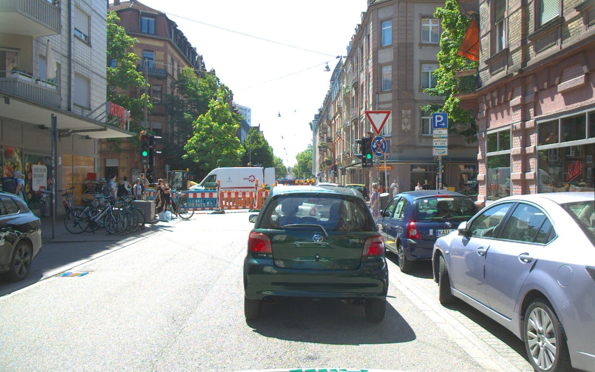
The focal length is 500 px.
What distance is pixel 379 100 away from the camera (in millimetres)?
41493

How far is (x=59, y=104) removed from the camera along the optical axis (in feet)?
57.7

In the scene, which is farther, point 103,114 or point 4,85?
point 103,114

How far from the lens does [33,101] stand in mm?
16041

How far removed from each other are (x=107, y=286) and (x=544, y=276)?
6166mm

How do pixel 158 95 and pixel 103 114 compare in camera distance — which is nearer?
pixel 103 114

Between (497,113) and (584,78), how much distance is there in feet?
15.5

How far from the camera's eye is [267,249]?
17.5 feet

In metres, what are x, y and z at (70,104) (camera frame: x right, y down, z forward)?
(-9.62, -3.08, 20.75)

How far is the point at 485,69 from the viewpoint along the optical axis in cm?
1720

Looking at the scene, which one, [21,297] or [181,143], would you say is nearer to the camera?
[21,297]

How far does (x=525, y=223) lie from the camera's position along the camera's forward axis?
4930mm

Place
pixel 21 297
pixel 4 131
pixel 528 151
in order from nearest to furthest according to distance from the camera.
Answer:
pixel 21 297 < pixel 528 151 < pixel 4 131

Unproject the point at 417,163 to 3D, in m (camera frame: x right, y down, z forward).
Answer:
(9.30, -1.46, 40.24)

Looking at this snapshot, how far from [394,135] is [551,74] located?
27.3 metres

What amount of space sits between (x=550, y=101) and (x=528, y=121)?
3.52 feet

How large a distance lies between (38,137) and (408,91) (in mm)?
28679

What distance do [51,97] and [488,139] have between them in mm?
15103

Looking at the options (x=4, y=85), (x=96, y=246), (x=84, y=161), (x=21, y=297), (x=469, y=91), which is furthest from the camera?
(x=84, y=161)

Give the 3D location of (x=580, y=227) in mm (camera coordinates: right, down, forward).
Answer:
(2489, 379, 4472)

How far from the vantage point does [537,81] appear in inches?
545

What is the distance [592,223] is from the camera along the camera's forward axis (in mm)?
4399

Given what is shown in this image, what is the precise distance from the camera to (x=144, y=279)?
8.32 meters
